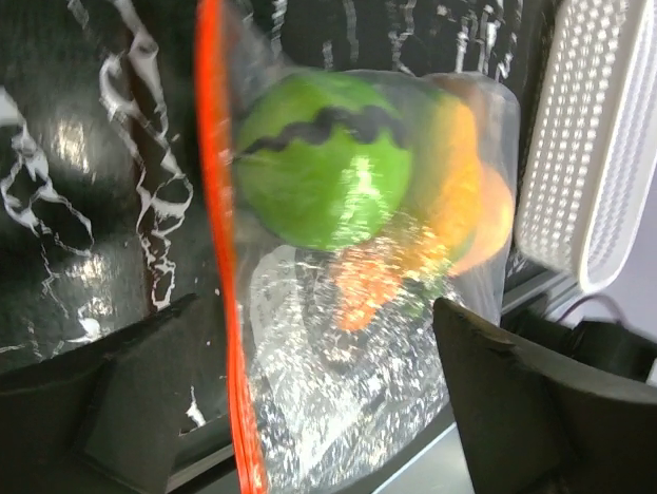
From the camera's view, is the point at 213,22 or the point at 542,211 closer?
the point at 213,22

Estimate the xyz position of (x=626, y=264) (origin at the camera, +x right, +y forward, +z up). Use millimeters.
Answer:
(528, 723, -31)

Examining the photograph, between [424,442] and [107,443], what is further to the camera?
[424,442]

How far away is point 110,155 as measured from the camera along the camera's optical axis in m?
0.17

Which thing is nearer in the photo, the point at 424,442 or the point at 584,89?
the point at 584,89

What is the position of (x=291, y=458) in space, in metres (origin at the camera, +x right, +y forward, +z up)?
(-0.020, 0.215, -0.112)

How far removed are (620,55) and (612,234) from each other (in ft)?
0.93

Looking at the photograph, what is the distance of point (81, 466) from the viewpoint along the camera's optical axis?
0.241 feet

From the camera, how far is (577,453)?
6.4 centimetres

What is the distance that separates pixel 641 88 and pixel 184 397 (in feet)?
2.20

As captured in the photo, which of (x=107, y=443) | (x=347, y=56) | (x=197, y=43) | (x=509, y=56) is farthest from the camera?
(x=509, y=56)

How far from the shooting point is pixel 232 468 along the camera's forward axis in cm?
26.4

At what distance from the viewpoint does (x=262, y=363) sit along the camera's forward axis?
194 millimetres

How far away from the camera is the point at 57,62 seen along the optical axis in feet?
0.50

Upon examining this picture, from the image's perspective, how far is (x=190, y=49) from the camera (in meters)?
0.18

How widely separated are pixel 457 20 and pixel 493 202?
0.15 m

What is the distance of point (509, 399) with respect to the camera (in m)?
0.09

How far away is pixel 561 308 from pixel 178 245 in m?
0.69

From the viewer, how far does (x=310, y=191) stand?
166 mm

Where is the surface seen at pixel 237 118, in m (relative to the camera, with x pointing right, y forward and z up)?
(-0.037, 0.165, 0.052)

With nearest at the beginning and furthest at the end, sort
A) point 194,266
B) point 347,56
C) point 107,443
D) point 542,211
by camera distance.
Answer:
point 107,443 < point 194,266 < point 347,56 < point 542,211

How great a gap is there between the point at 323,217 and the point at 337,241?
0.02 meters

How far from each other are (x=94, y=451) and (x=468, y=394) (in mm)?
89
